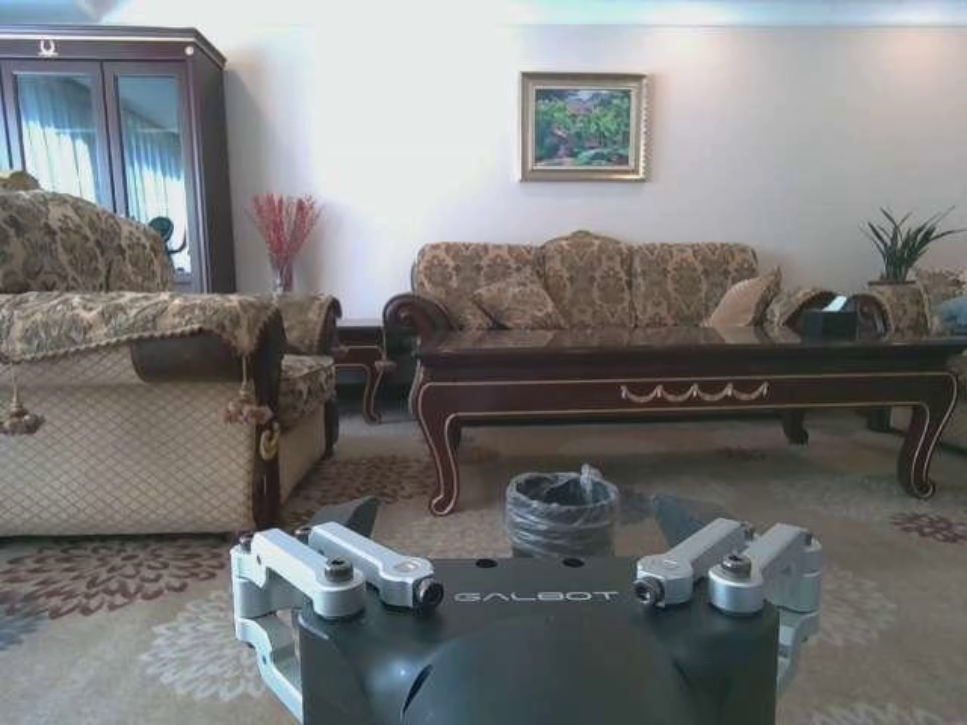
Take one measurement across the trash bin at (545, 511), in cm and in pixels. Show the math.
Real span ~ 22.3 cm
Edges: (505, 513), (618, 509)
Span in the image = sqrt((618 - 505)**2 + (513 - 509)**2) = 113 px
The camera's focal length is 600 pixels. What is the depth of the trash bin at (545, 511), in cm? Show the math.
Depth = focal length * real span / span in the image = 600 * 22.3 / 113 = 118.4 cm
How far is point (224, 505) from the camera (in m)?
1.529
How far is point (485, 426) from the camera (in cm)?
275.7
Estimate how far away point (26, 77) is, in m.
3.121
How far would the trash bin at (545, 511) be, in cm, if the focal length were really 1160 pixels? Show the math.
Depth = focal length * real span / span in the image = 1160 * 22.3 / 113 = 228.9 cm
